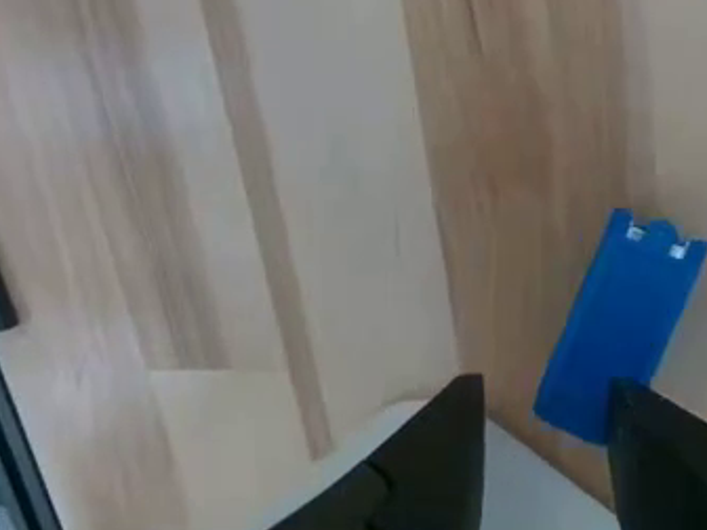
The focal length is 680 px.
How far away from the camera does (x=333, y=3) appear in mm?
135

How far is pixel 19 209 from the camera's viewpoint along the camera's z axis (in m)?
0.19

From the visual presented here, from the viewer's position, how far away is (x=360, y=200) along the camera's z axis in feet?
0.47

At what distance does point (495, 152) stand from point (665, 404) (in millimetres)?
59

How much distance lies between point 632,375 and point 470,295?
0.04m

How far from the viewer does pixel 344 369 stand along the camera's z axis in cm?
16.0

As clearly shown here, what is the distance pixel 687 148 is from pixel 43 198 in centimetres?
15.2

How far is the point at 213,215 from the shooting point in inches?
6.43

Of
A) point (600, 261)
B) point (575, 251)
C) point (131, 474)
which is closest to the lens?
point (600, 261)

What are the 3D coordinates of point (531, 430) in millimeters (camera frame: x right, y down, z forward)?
(38, 35, 142)

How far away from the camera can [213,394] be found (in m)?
0.18

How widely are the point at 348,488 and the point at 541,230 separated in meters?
0.07

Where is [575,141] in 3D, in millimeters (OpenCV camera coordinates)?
(40, -22, 120)

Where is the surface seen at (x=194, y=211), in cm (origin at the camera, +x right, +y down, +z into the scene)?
(-3.5, -1.2, 16.6)

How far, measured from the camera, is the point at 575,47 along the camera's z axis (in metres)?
0.12

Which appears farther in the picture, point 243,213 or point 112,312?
point 112,312

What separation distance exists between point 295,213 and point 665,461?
0.10 meters

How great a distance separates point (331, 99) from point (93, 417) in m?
0.12

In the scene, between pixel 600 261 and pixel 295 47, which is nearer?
pixel 600 261

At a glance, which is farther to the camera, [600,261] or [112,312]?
[112,312]

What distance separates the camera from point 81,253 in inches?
7.33

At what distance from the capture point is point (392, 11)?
129mm

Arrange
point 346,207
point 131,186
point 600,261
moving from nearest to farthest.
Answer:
point 600,261 → point 346,207 → point 131,186
